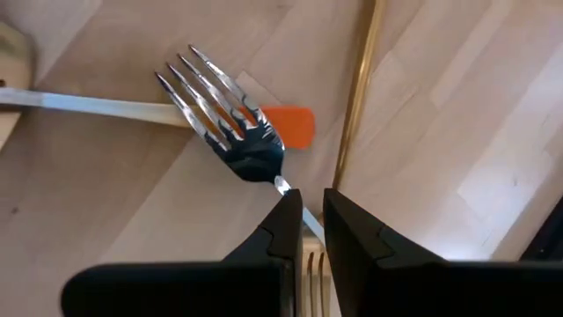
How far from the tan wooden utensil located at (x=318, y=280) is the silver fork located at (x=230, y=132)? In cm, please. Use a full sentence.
The estimated distance from the tan wooden utensil located at (x=318, y=280) to the silver fork located at (x=230, y=132) is 9 cm.
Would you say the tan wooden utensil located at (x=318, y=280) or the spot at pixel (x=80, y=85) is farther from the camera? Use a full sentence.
Of the tan wooden utensil located at (x=318, y=280) and the spot at pixel (x=80, y=85), the one sitting further away is the tan wooden utensil located at (x=318, y=280).
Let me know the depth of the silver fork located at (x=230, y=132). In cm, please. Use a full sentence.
The distance from the camera to the silver fork located at (x=230, y=132) is 10 cm.
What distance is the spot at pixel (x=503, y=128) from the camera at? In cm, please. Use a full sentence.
The depth of the spot at pixel (x=503, y=128) is 18 cm.
